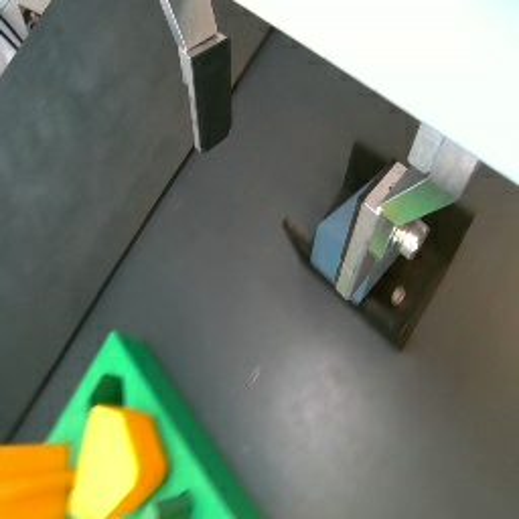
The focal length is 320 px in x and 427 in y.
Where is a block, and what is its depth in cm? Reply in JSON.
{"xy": [122, 461], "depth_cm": 25.3}
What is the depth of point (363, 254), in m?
0.115
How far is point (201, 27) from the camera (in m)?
0.124
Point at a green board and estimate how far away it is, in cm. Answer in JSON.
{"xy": [199, 469], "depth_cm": 28.0}
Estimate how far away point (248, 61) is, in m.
0.451
